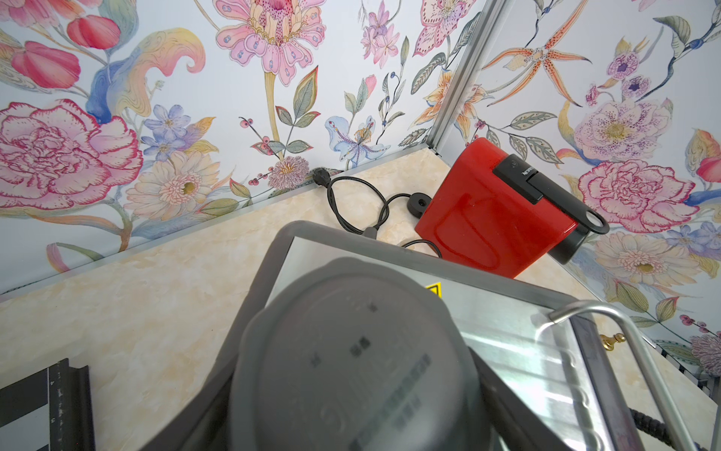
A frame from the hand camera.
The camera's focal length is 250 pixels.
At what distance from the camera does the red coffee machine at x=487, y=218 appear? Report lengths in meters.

It's roughly 0.401 meters from the lens.

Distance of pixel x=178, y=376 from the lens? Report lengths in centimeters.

31.5 centimeters or so.

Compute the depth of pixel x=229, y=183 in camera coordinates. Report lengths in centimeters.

The camera is 45.2 centimeters from pixel x=229, y=183.

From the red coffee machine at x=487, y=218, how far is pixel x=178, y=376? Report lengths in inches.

Approximately 18.7 inches.

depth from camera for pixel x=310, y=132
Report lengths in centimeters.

Pixel x=310, y=132 sits about 48.7 centimeters away.

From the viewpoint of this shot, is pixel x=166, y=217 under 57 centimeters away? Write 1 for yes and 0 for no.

1

